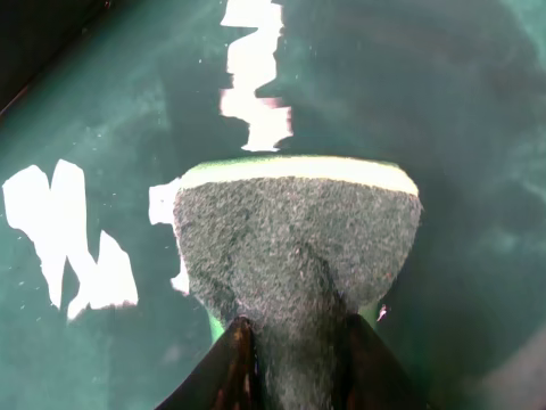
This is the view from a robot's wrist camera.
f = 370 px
viewer distance to the spot at (415, 27): 10.3 centimetres
viewer distance to the spot at (346, 262): 8.5 centimetres
viewer distance to the spot at (76, 369): 11.9 centimetres
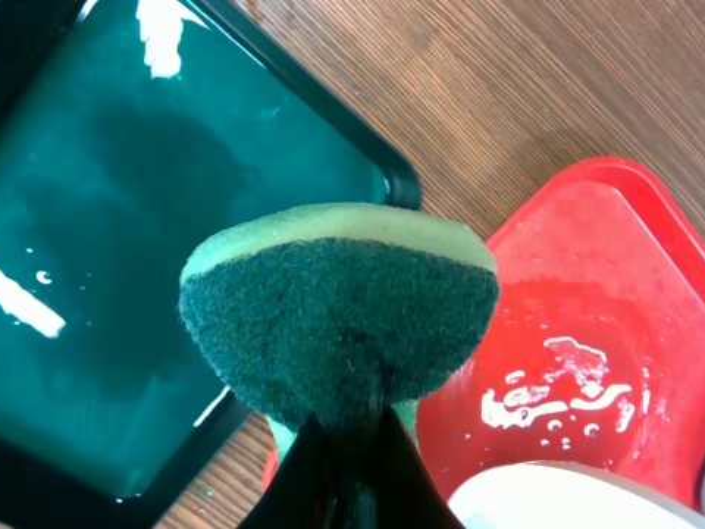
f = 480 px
viewer distance to the spot at (223, 134): 24.1 centimetres
viewer distance to the spot at (661, 396): 32.3 centimetres
viewer distance to the spot at (41, 80): 22.4 centimetres
